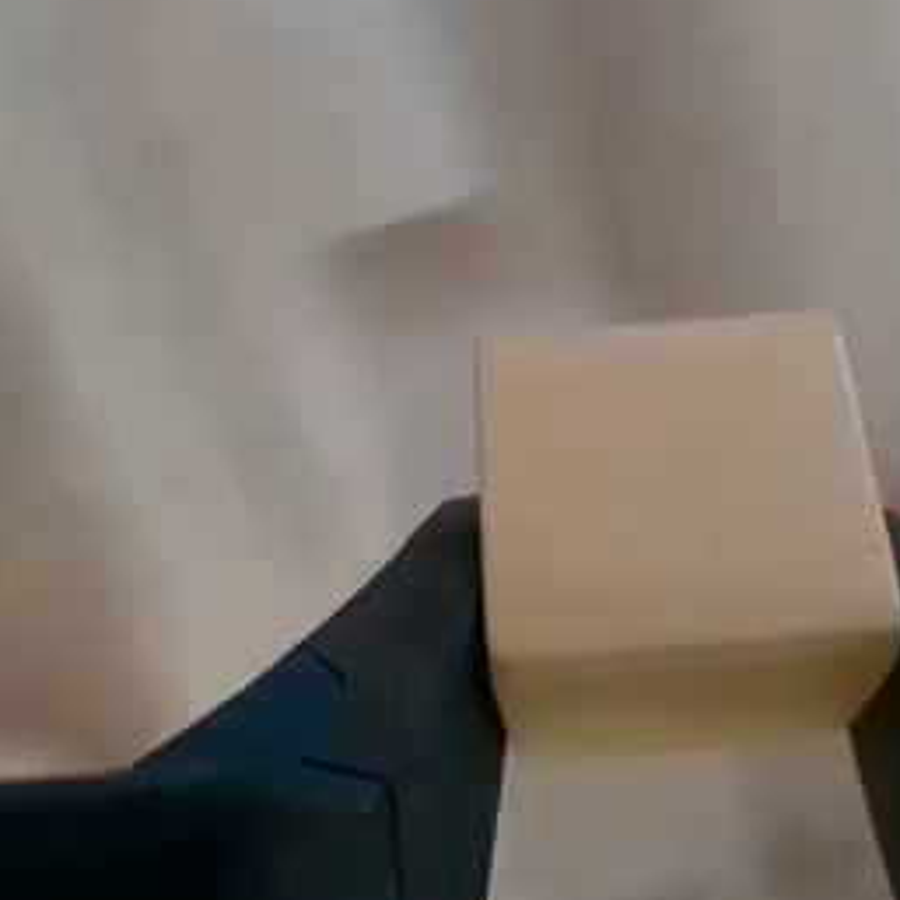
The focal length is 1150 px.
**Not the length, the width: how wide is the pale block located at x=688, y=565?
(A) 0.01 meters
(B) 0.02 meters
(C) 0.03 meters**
C

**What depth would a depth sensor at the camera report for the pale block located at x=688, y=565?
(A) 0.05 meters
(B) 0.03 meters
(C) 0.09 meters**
C

